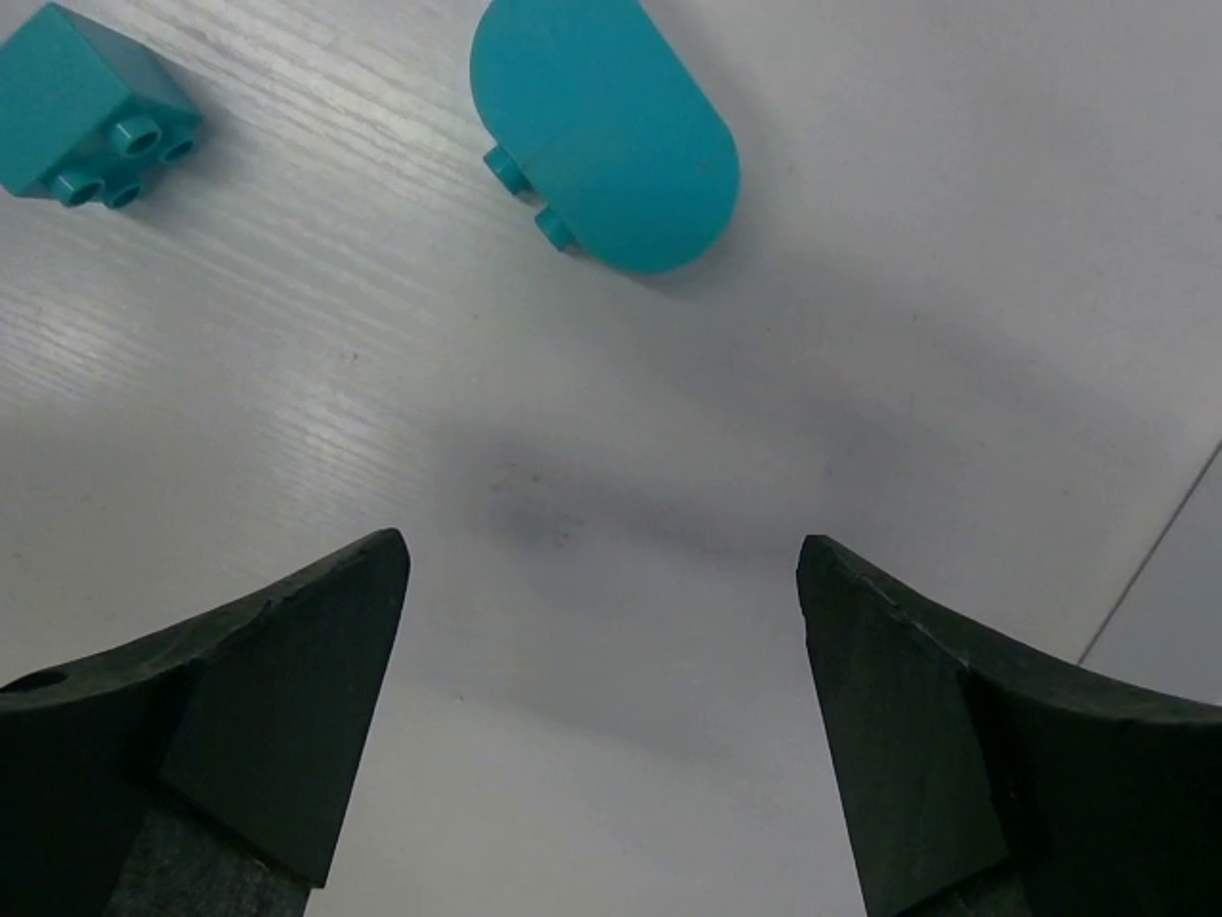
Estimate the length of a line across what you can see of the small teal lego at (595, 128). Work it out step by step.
Real span ≈ 4.4 cm
Edges: (508, 190), (682, 67)
Span in pixels = √((682 − 508)² + (190 − 67)²) = 213 px
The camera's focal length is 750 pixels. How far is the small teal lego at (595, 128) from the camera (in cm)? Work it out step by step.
Depth = focal length × real span / span in pixels = 750 × 4.4 / 213 = 15.5 cm
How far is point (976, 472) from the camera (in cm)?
21.7
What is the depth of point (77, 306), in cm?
17.8
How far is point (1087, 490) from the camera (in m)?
0.223
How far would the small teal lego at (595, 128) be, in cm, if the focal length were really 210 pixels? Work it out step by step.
Depth = focal length × real span / span in pixels = 210 × 4.4 / 213 = 4.3 cm
